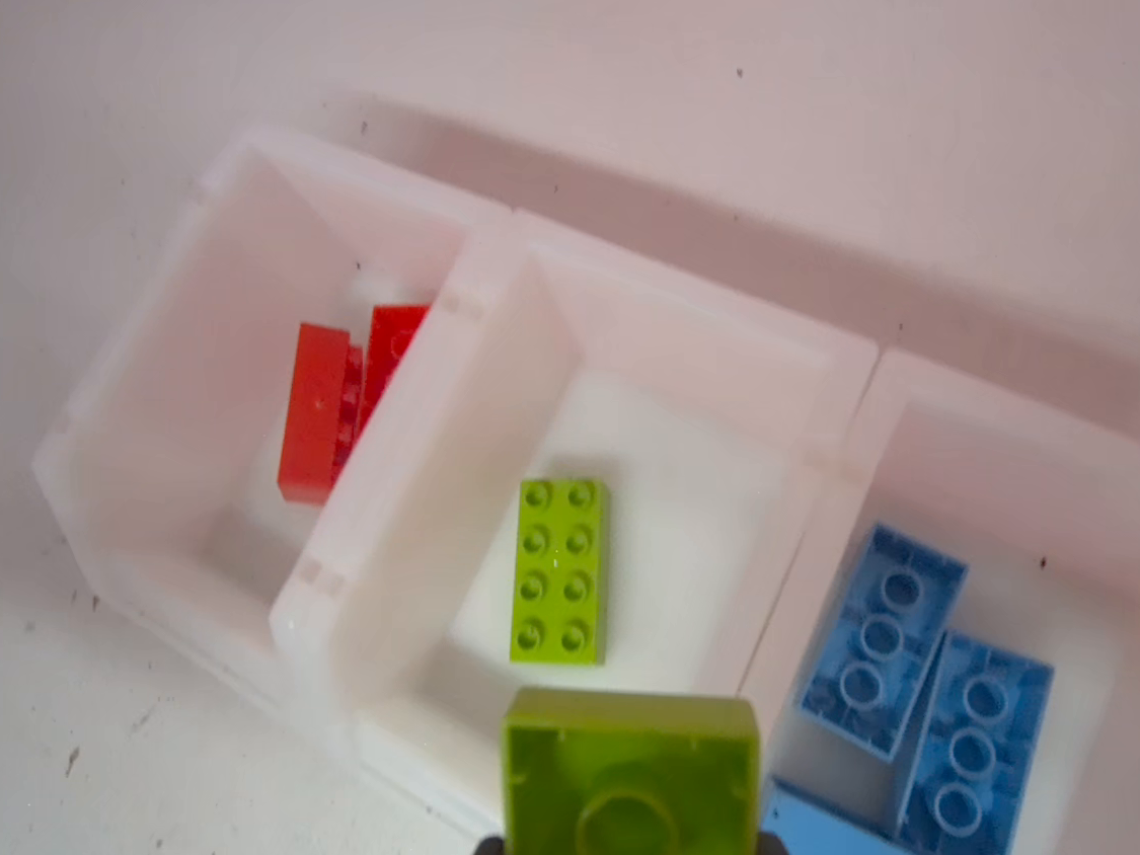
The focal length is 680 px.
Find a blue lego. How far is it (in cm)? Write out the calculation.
Location: (905, 585)
Edge pixels: (843, 735), (923, 545)
Size in pixels = √((923 - 843)² + (735 - 545)²) = 206 px
Physical size ≈ 6.3 cm
Depth = focal length × physical size / size in pixels = 680 × 6.3 / 206 = 20.8 cm
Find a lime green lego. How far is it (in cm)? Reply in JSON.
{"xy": [627, 771], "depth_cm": 8.2}
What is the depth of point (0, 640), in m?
0.314
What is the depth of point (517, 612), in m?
0.245
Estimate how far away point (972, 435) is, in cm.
18.5
